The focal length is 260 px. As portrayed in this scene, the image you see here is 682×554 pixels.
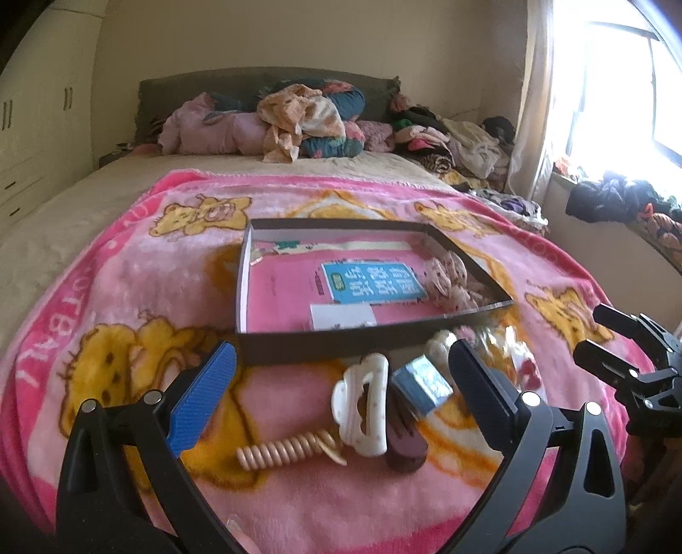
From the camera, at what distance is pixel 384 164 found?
1.202 meters

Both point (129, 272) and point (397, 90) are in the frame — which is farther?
point (397, 90)

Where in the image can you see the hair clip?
[362, 407]

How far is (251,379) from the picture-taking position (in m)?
0.194

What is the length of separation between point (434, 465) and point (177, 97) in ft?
7.812

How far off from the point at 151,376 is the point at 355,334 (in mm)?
180

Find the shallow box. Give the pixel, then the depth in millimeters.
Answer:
[341, 341], 211 millimeters

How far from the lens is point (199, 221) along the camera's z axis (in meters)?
0.428

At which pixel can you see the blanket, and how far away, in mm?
(128, 277), 263 mm

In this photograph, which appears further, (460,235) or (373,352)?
(460,235)

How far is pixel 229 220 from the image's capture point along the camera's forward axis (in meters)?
0.436

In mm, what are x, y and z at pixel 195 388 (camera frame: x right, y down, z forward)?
(-47, 38, 70)

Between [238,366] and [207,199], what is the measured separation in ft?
1.481

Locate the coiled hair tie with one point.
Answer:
(286, 450)

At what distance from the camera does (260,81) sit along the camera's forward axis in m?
1.549

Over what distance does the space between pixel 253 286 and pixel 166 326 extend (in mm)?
114

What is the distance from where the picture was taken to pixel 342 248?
1.302 ft

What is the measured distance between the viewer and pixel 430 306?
301 mm

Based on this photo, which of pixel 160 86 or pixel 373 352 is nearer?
pixel 373 352

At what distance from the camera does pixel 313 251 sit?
37.7 centimetres

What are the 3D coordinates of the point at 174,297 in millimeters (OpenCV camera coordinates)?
(-189, 30, 256)
